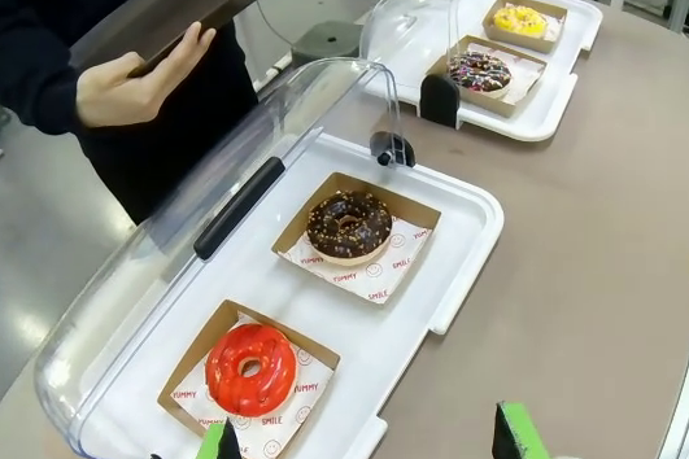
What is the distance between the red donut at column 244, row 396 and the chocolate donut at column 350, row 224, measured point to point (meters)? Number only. 0.210
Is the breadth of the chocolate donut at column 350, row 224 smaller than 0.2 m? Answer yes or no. yes
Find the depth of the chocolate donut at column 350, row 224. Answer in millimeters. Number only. 499
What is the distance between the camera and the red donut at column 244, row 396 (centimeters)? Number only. 41.3
